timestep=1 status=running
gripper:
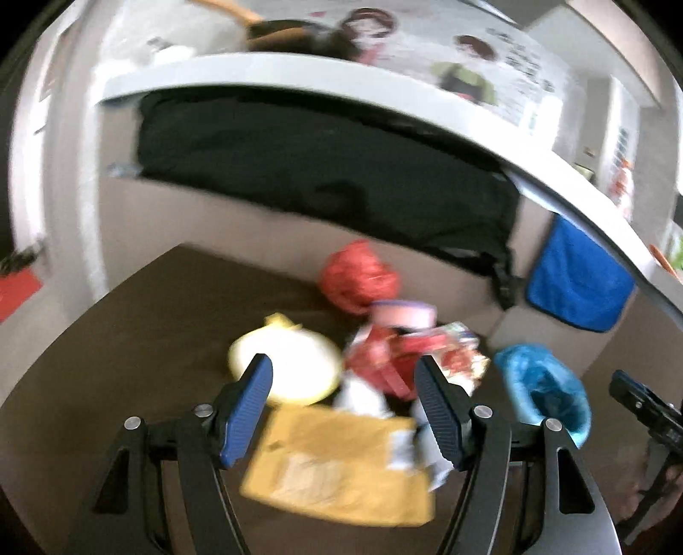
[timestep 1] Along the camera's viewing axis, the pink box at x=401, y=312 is 0.306 meters out.
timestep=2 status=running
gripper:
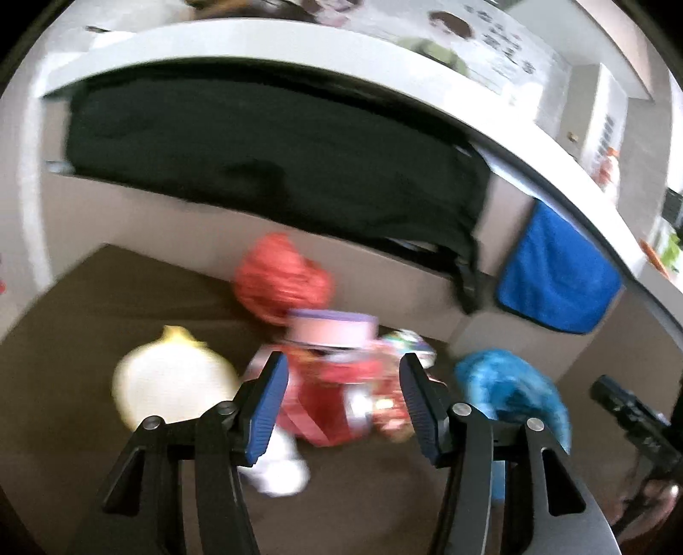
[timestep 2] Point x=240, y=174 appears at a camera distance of 0.251 meters.
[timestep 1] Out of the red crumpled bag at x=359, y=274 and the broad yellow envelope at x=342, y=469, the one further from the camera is the red crumpled bag.
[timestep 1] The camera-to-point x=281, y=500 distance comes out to 0.146 meters.
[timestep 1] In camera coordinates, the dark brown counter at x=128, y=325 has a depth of 0.228 meters.
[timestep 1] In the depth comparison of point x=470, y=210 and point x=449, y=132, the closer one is point x=449, y=132.
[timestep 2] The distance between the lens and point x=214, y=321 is 0.272 meters.
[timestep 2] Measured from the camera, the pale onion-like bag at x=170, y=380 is 0.176 meters away.
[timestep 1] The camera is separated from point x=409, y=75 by 0.660 meters.
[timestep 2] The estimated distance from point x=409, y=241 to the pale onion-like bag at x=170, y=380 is 0.295 meters.
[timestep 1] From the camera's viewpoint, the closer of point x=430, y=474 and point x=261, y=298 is point x=430, y=474.
